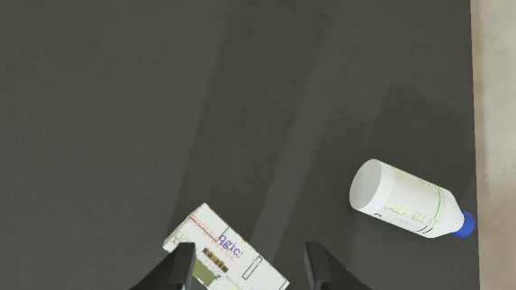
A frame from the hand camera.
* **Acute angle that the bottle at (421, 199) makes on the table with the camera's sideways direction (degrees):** 19
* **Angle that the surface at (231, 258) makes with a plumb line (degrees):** 90
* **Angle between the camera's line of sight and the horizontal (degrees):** 69
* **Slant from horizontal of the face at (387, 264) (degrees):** 0
